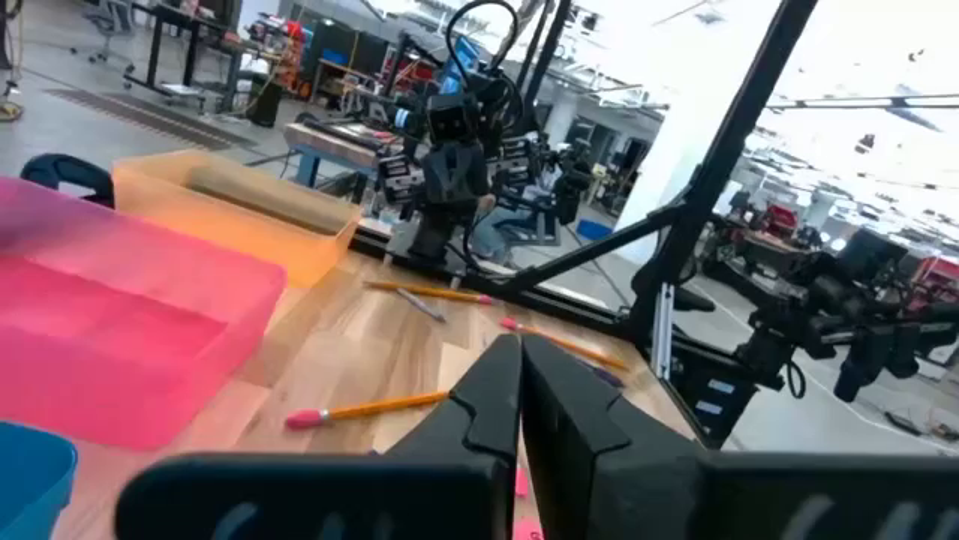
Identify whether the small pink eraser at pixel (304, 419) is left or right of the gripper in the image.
To line up with the small pink eraser at pixel (304, 419), the gripper must shift left.
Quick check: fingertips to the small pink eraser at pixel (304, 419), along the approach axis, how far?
In the pointing direction, the distance still to close between the jaws and the small pink eraser at pixel (304, 419) is 0.202m.
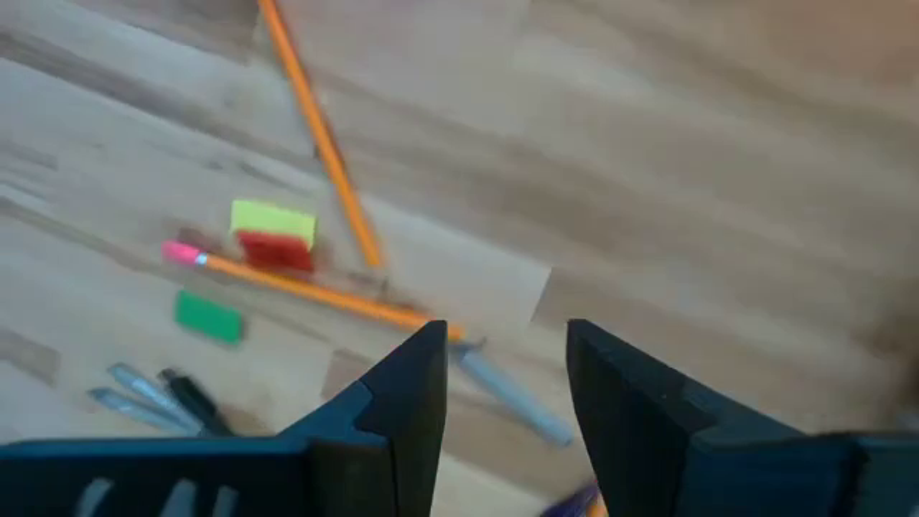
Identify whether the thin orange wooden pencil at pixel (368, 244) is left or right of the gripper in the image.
To line up with the thin orange wooden pencil at pixel (368, 244), the gripper must shift left.
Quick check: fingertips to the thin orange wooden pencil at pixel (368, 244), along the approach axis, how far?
In the pointing direction, the distance still to close between the jaws and the thin orange wooden pencil at pixel (368, 244) is 0.145m.
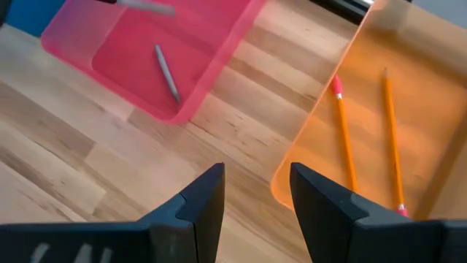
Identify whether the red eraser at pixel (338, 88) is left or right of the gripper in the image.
To line up with the red eraser at pixel (338, 88), the gripper must shift right.
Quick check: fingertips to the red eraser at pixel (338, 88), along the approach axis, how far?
In the pointing direction, the distance still to close between the jaws and the red eraser at pixel (338, 88) is 0.213m.
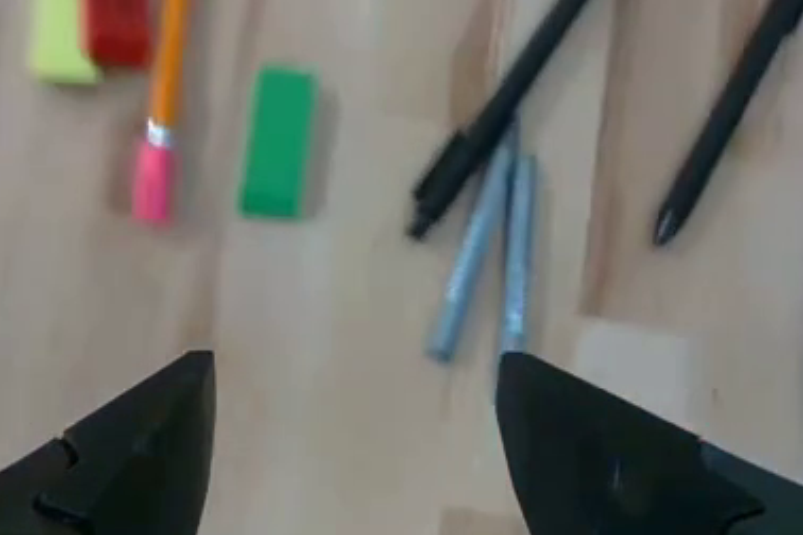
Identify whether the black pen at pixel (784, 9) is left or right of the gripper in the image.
To line up with the black pen at pixel (784, 9), the gripper must shift right.
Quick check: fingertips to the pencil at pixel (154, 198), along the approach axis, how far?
In the pointing direction, the distance still to close between the jaws and the pencil at pixel (154, 198) is 0.111m.
